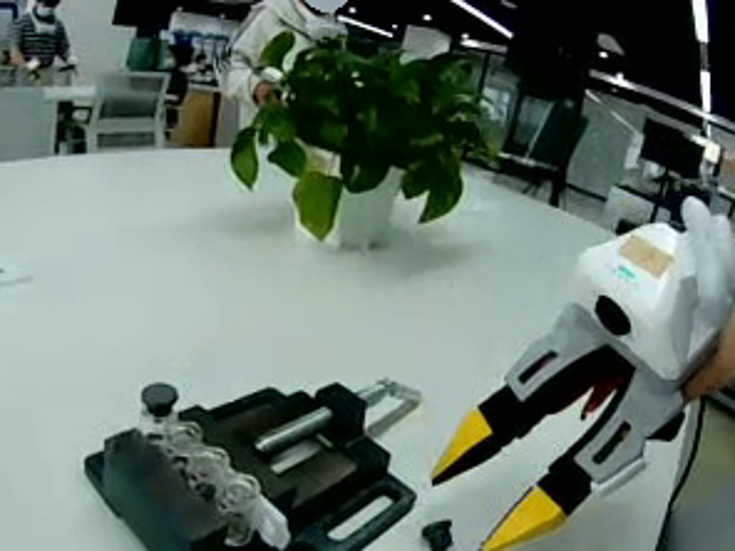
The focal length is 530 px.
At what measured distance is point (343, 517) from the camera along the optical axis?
0.884 ft

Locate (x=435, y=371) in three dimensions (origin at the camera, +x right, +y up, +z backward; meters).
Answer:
(0.062, -0.084, -0.461)

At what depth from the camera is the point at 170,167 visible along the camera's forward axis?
3.372 feet

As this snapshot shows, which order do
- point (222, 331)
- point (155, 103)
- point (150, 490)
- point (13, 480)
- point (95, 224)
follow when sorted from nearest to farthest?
1. point (150, 490)
2. point (13, 480)
3. point (222, 331)
4. point (95, 224)
5. point (155, 103)

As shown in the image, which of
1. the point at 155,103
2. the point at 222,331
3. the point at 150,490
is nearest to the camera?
the point at 150,490

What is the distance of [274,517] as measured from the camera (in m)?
0.207

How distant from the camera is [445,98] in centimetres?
65.9

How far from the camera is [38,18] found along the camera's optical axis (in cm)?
311.7

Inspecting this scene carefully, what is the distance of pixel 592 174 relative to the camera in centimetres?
591.3

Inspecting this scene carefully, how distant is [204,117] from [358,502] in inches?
198.81

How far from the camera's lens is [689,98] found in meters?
5.107

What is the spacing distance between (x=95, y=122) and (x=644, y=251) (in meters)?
3.327

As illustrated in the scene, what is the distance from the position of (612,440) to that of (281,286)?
39.1 centimetres

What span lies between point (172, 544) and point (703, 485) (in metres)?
2.073

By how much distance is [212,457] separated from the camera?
0.222 meters

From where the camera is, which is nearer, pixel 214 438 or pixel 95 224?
pixel 214 438

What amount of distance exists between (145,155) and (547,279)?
911 millimetres

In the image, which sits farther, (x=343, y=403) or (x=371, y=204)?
(x=371, y=204)

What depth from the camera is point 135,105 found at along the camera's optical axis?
2986 millimetres

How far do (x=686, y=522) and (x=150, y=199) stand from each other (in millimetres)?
813

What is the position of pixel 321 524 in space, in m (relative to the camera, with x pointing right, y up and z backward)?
(-0.022, -0.133, -0.256)

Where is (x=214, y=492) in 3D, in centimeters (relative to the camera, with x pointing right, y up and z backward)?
(-6.7, -9.6, -21.0)

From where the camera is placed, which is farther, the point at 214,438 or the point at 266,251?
the point at 266,251
